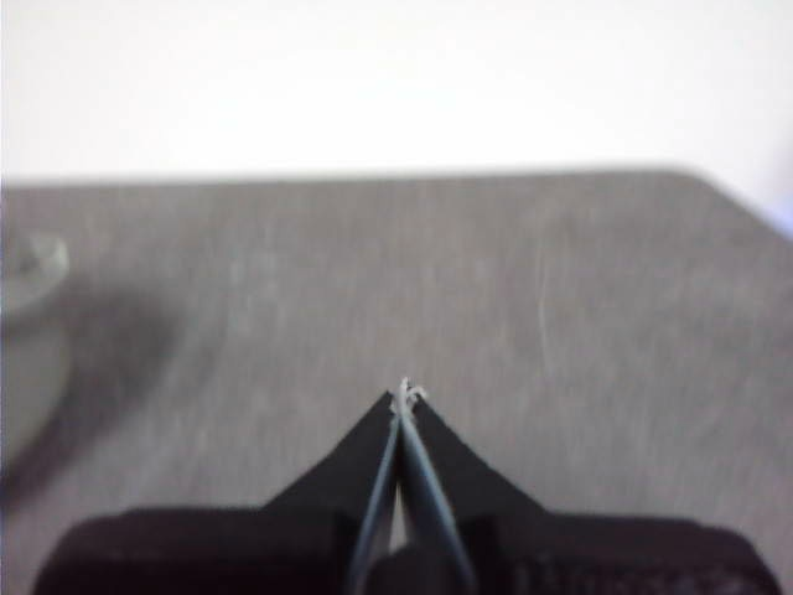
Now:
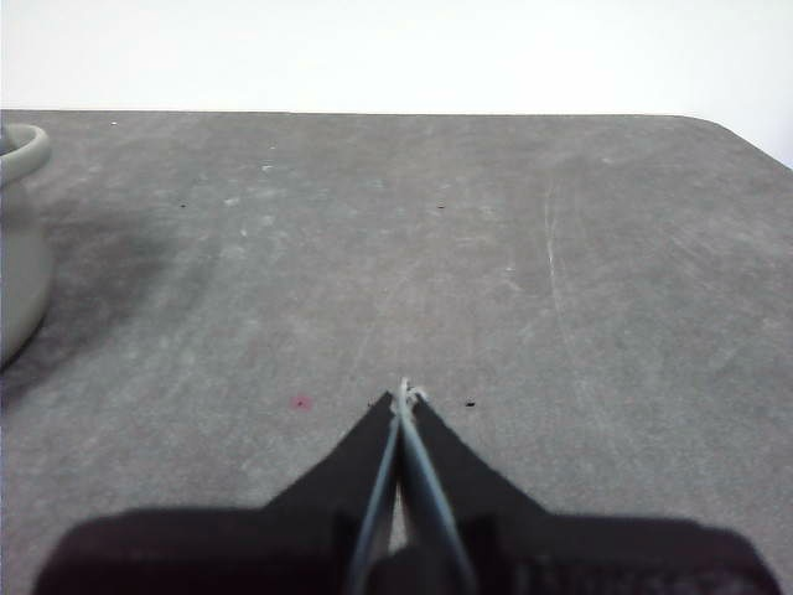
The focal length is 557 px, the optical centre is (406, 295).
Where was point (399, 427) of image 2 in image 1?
on the gripper
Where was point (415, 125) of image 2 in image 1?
[409, 186]
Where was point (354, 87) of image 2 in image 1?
[351, 152]
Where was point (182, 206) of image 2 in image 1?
[190, 278]
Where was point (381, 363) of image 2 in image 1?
hidden
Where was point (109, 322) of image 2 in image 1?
[124, 401]
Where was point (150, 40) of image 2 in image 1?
[156, 115]
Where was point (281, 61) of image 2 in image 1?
[281, 130]
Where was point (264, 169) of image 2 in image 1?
[267, 237]
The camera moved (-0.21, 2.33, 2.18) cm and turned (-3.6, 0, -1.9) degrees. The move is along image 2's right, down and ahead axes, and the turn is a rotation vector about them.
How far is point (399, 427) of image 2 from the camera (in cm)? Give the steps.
Match in image 1: it moves with the camera, so can't triangulate
Depth by eye: about 10.9 cm
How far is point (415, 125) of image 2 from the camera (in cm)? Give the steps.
Match in image 1: (409, 186)
Lens distortion: small
With the camera's turn undone = (409, 186) rotated by (3.6, 0, 1.9) degrees = (413, 149)
Parallax in y = 149 - 125 = 24 px
Pixels from centre = 149 - 295 = -146 px
Depth = (focal length * move down - pixels from centre * move ahead) / parallax = (557 * 2.33 - (-146) * 2.18) / 24 = (1297.81 - (-318.28)) / 24 = 1616.09 / 24 = 67.3 cm
